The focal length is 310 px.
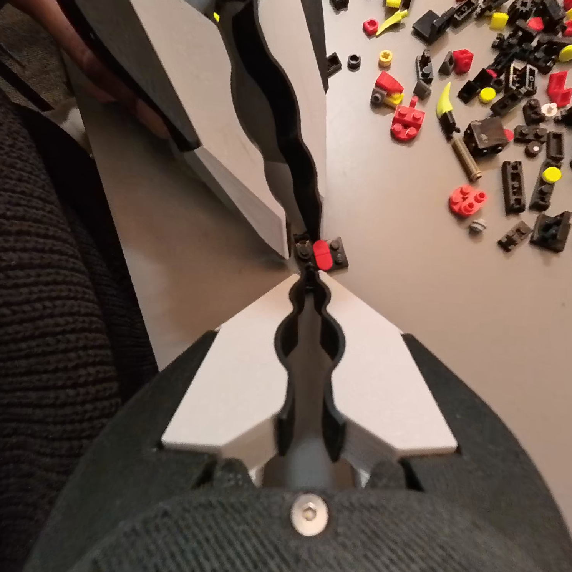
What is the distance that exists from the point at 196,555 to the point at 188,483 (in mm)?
14

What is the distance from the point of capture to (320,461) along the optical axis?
142mm

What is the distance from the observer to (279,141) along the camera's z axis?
14.4cm

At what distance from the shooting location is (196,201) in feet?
0.588

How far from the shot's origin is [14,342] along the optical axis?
0.116m

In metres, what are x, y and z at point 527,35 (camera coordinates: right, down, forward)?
(0.139, -0.143, 0.174)

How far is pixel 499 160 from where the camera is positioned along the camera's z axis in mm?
165

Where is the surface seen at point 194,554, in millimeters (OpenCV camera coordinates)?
(-13, 40, 45)

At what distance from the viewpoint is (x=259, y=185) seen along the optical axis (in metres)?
0.130

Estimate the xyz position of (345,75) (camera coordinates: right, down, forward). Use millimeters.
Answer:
(37, -123, 187)

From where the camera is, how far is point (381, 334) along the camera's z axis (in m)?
0.091

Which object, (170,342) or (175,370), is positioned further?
(170,342)

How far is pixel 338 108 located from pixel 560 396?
0.628ft

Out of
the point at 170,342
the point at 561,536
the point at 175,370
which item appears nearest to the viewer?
the point at 561,536

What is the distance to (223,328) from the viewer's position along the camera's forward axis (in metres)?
0.097

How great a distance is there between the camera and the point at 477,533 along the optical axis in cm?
4.3

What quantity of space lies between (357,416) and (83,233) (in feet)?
0.590

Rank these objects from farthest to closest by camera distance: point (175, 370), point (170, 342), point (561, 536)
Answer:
point (170, 342), point (175, 370), point (561, 536)

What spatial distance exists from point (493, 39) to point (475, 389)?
0.203 meters

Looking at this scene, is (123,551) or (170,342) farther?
(170,342)

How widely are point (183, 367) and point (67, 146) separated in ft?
0.620

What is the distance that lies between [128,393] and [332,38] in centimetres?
22.9
